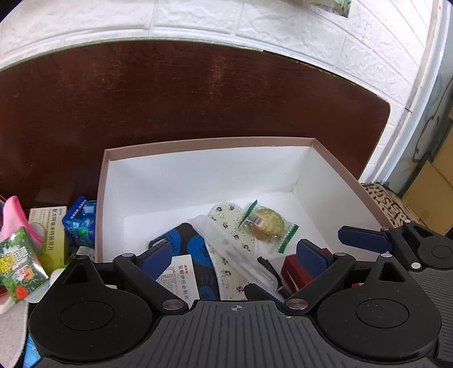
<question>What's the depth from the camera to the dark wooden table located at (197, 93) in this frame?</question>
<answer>21.7 centimetres</answer>
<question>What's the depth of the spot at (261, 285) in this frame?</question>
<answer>24.2 centimetres</answer>
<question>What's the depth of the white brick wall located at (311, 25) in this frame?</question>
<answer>22.5 centimetres</answer>
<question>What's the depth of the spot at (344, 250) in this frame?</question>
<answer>28.4 centimetres</answer>
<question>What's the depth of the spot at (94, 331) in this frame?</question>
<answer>4.1 centimetres</answer>
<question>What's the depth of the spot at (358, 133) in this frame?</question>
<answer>36.5 centimetres</answer>
